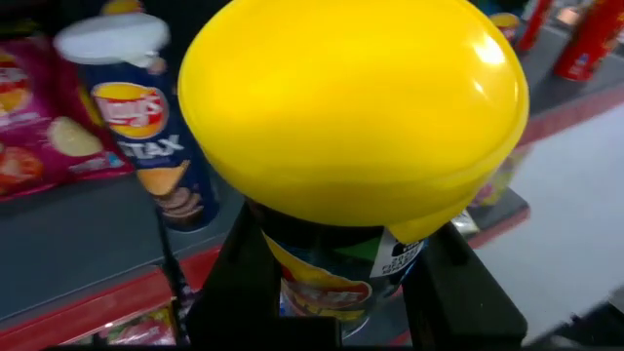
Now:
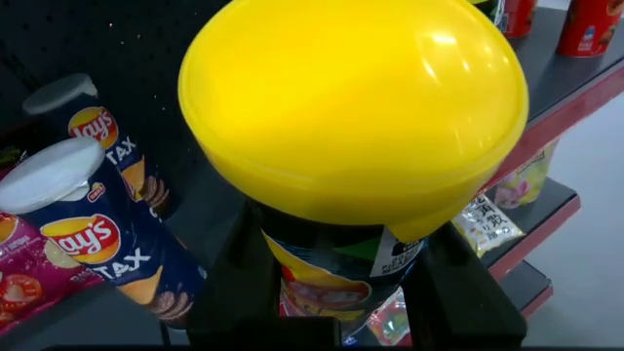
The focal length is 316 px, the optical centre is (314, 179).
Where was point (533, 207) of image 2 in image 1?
[491, 209]
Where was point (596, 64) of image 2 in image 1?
[579, 88]
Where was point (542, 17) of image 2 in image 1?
[546, 36]
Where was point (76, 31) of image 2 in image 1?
out of view
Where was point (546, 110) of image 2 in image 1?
[533, 115]
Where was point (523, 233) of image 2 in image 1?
[478, 229]
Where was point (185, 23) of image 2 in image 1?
out of view
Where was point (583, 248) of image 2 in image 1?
[518, 258]
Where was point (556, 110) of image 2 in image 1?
[541, 117]
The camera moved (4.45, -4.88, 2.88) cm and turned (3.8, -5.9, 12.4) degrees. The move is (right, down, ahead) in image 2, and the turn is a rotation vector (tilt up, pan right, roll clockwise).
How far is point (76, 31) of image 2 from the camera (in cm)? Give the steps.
In image 1: out of view, so can't triangulate
Depth ≈ 37.1 cm
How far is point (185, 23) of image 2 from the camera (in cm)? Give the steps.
In image 1: out of view, so can't triangulate
Depth ≈ 41.9 cm
